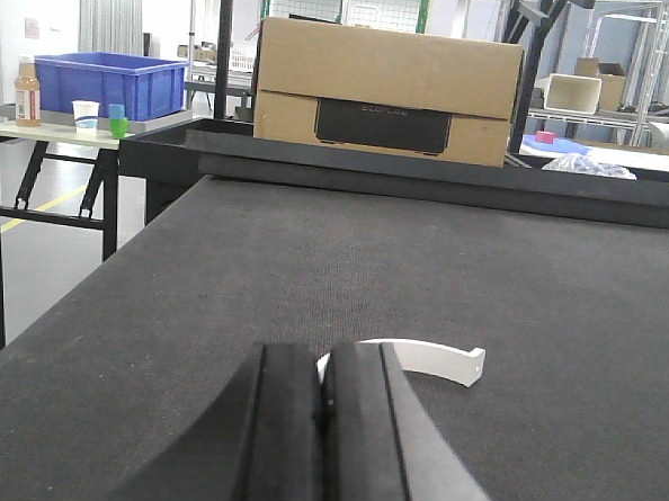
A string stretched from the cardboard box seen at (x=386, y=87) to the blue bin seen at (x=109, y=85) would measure 0.885 m.
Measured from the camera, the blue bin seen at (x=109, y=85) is 1.468 m away.
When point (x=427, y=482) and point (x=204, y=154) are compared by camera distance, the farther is point (x=204, y=154).
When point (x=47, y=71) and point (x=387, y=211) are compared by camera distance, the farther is point (x=47, y=71).
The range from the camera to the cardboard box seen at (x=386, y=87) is 0.949 m.
